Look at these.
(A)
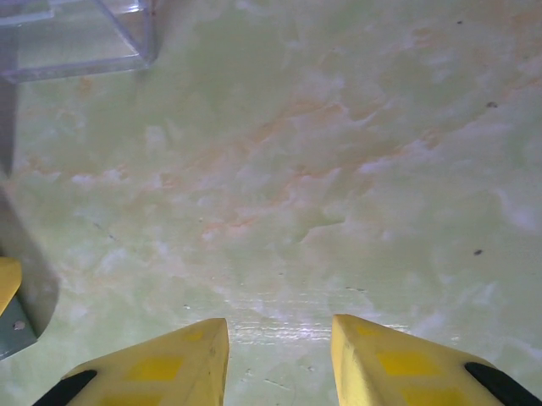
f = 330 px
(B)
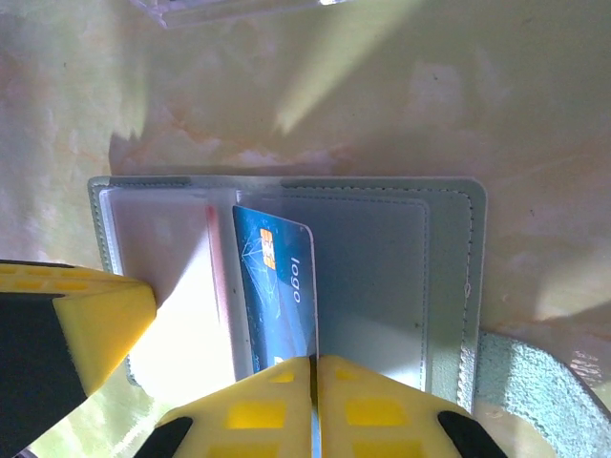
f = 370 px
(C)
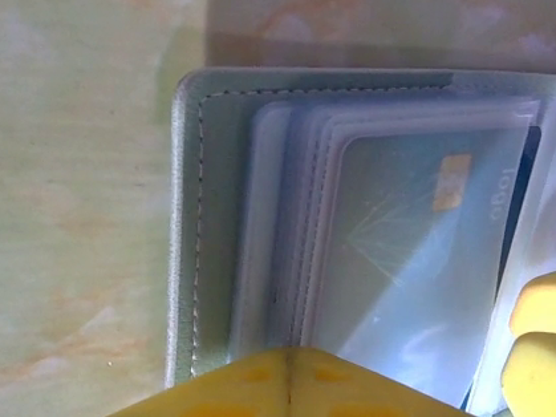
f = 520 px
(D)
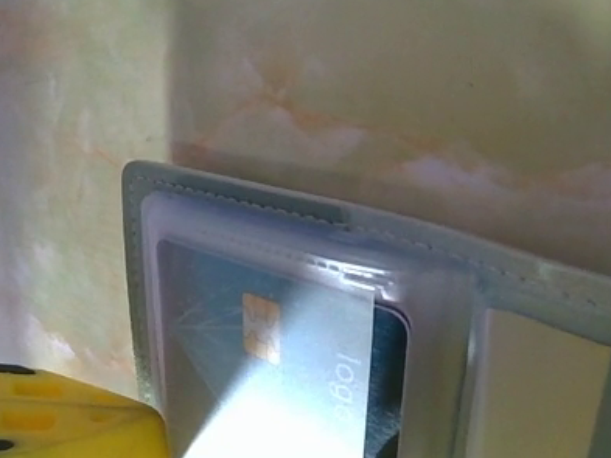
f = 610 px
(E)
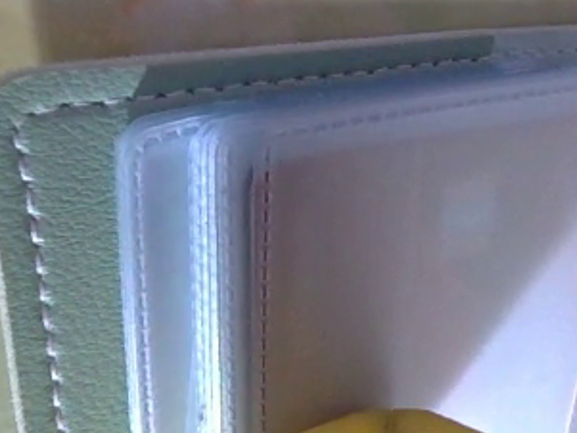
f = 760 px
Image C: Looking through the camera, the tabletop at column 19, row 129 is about 0.069 m away.
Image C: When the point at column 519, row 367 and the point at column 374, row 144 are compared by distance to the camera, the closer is the point at column 374, row 144.
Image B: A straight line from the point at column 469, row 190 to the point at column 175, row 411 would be 0.080 m long.
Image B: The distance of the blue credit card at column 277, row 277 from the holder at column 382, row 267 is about 0.029 m.
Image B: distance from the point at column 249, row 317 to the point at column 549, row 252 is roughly 0.089 m
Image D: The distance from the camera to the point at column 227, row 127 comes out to 0.118 m.
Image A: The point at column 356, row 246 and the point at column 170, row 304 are 0.119 m apart.
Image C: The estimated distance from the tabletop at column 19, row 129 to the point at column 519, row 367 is 0.100 m.
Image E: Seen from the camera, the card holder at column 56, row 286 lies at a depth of 0.074 m.
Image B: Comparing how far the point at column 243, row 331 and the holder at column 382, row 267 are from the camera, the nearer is the holder at column 382, row 267.
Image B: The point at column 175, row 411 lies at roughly 0.066 m from the camera.
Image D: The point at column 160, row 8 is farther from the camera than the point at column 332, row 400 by 0.033 m.
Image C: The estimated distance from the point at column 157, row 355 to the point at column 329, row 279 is 0.034 m.
